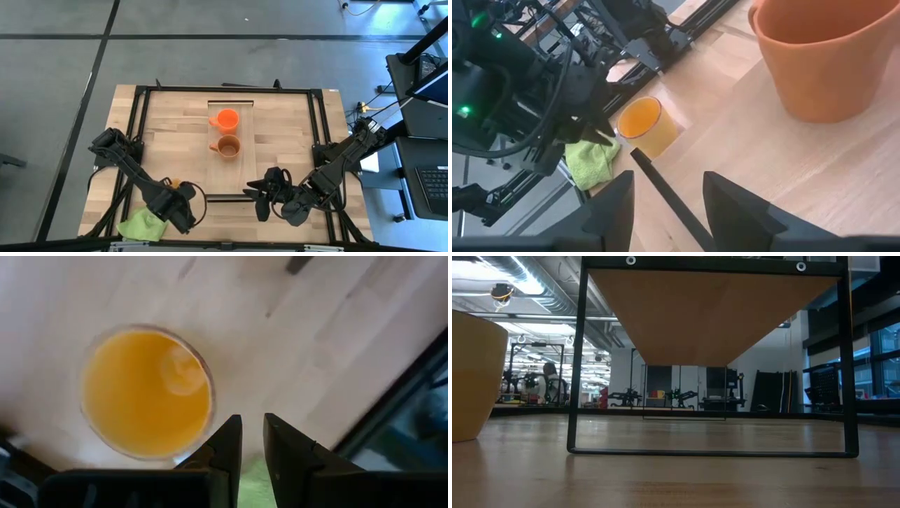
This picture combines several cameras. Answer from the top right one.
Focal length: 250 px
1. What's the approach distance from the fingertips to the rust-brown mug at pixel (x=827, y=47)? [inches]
Something like 2.6 in.
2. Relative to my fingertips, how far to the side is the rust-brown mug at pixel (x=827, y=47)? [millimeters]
Something like 95 mm right.
